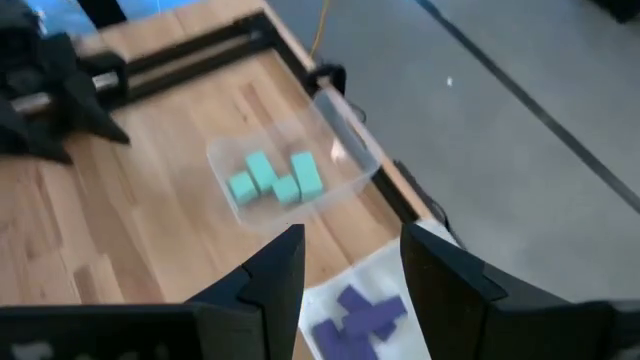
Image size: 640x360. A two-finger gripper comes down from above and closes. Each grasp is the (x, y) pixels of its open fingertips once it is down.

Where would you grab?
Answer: [[219, 200], [258, 179]]

